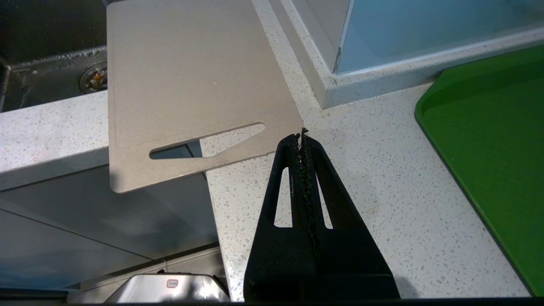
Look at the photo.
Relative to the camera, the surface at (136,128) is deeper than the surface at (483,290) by 9.3 centimetres.
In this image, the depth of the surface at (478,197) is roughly 30.8 centimetres.
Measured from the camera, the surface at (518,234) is 28.7 centimetres away.
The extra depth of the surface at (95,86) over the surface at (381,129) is 34.0 centimetres.
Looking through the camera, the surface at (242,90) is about 37.7 centimetres away.
